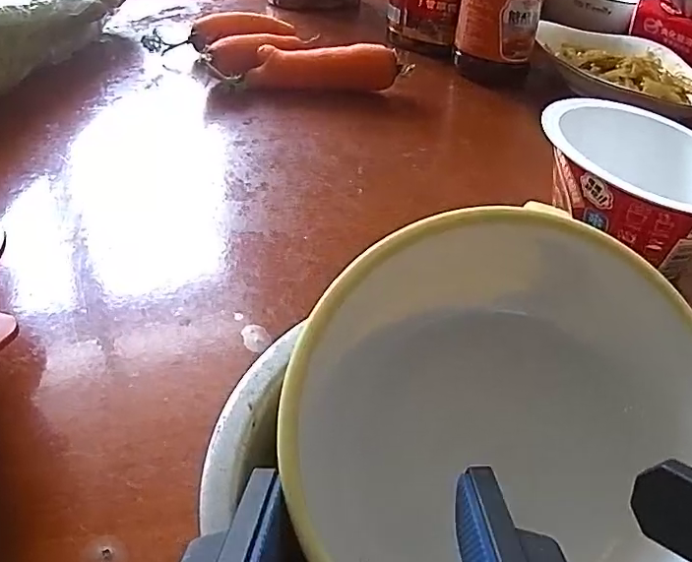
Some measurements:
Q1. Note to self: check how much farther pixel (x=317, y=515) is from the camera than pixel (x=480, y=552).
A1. 2.3 centimeters.

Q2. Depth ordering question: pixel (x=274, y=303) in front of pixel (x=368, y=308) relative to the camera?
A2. No.

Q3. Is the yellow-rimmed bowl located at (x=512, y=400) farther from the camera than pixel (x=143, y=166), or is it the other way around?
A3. Pixel (x=143, y=166).

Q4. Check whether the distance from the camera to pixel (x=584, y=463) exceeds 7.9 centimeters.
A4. Yes.

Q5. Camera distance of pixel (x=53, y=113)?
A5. 36.4 centimeters.

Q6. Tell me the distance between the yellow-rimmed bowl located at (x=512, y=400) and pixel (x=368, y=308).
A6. 4.7 centimeters.

